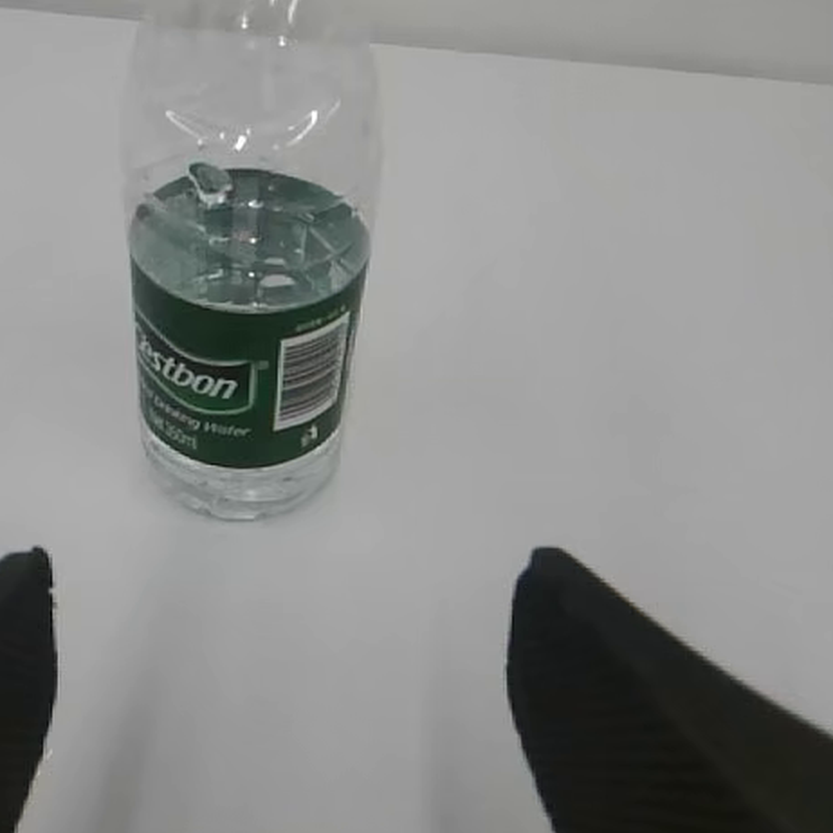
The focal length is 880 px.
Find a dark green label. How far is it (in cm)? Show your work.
Position in the image: (240, 388)
Edge pixels: (139, 365), (347, 368)
Apparent size = sqrt((347 - 139)^2 + (368 - 365)^2) = 208 px
Physical size ≈ 5.3 cm
Distance from the camera = focal length * physical size / apparent size = 880 * 5.3 / 208 = 22.4 cm
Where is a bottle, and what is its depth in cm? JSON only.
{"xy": [244, 433], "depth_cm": 22.4}
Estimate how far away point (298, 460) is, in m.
0.239
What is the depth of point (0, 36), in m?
0.488
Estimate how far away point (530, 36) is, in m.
0.508
